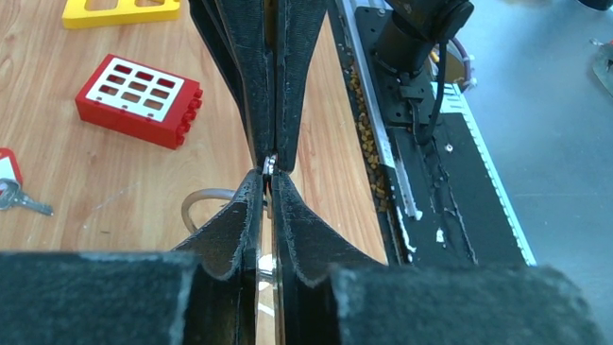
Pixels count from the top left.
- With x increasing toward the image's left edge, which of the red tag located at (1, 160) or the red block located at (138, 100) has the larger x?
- the red tag
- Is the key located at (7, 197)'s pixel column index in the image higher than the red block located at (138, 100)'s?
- no
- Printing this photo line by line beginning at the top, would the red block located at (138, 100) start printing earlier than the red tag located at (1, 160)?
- yes
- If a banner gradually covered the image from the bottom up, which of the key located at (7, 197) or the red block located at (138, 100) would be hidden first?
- the key
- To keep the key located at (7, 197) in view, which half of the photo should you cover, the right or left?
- right
